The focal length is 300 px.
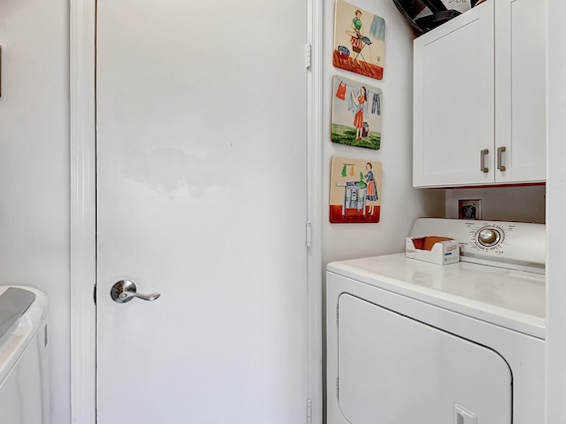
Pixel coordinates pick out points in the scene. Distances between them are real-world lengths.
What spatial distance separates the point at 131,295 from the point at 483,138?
1.60 meters

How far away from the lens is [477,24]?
137cm

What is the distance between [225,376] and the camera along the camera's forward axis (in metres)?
1.27

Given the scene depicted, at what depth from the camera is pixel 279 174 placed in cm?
140

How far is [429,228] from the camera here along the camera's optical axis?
167 centimetres

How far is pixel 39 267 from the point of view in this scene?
1.00 metres

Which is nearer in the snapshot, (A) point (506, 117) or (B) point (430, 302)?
(B) point (430, 302)

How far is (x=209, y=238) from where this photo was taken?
4.11ft

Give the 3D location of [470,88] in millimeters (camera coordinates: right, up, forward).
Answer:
(865, 571, 1413)

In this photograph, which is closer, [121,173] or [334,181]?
[121,173]

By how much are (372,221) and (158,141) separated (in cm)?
112

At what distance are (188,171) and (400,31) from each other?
1.44 m

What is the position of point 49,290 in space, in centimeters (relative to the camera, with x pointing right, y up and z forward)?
(-78, -26, 101)

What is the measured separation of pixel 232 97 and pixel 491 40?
114 centimetres

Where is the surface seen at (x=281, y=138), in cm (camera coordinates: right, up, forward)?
(-1, 34, 141)

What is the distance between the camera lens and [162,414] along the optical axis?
116 centimetres

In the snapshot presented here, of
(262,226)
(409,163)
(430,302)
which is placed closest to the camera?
(430,302)

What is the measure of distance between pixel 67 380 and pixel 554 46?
1596mm

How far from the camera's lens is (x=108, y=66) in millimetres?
1071

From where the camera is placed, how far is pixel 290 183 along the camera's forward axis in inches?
56.4

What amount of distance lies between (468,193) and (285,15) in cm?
138

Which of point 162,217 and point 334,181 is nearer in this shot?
point 162,217

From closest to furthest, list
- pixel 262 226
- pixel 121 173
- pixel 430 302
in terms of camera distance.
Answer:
pixel 430 302 < pixel 121 173 < pixel 262 226
